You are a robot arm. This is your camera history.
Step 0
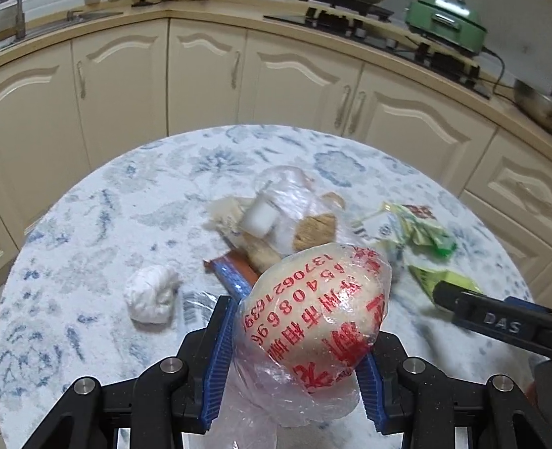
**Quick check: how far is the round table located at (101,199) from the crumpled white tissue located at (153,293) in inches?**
6.3 in

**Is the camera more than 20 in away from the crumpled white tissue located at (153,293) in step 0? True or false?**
False

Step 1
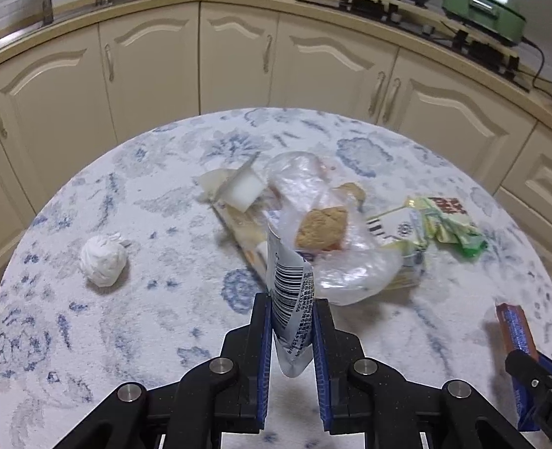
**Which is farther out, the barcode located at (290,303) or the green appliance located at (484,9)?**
The green appliance

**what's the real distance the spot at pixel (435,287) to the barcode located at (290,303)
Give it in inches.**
7.7 in

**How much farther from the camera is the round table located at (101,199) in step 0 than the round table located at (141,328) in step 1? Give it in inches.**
3.8 in

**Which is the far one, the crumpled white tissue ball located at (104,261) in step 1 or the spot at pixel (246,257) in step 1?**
The spot at pixel (246,257) in step 1

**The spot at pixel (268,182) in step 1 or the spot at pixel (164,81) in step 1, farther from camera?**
The spot at pixel (164,81) in step 1

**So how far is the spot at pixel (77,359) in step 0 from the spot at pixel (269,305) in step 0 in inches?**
7.0 in

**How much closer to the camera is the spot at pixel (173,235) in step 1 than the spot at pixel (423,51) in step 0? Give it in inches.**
23.2 in

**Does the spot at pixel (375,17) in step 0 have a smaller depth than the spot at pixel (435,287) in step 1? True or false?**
False

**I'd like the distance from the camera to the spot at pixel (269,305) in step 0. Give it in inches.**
3.8 in

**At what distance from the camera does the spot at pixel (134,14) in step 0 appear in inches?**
33.1 in

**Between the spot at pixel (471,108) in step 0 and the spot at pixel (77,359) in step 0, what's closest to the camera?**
The spot at pixel (77,359) in step 0

